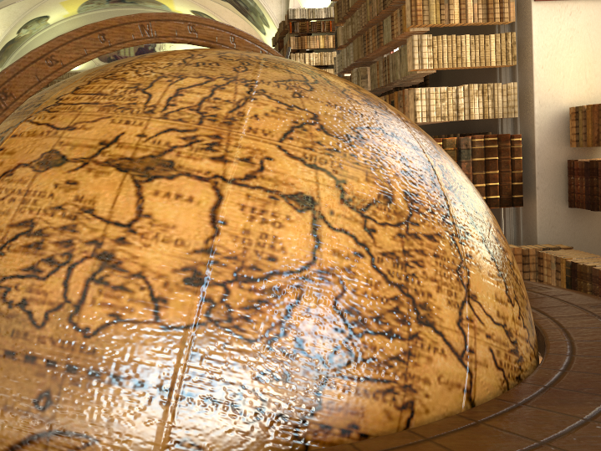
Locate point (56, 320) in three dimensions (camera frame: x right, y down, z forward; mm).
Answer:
(-220, 85, 662)

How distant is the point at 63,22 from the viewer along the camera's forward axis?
29.8 metres

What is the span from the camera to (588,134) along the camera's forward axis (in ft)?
18.5

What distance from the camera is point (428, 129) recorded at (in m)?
8.52

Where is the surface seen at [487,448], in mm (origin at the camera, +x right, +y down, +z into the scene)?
(157, 188, 635)

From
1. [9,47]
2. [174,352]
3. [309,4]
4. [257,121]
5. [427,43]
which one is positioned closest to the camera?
[174,352]

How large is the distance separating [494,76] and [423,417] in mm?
6218

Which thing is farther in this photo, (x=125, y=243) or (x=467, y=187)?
(x=467, y=187)

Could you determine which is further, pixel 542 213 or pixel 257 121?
pixel 542 213

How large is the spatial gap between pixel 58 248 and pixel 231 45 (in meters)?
0.53

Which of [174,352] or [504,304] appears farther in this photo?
[504,304]

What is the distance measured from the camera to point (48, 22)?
29241mm

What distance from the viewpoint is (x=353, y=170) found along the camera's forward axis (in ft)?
2.53

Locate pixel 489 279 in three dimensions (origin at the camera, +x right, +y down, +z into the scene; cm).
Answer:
(21, 6, 83)

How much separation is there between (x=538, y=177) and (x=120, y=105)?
5.70 m

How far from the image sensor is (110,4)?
2943 cm

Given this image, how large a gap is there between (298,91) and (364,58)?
7225 millimetres

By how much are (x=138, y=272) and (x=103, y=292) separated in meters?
0.04

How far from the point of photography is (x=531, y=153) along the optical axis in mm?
6123

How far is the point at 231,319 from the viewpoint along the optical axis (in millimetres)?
659

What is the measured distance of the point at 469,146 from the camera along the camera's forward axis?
5905 millimetres

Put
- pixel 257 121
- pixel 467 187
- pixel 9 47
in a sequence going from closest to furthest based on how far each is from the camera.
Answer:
pixel 257 121 < pixel 467 187 < pixel 9 47

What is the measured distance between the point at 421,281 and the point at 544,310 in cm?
47
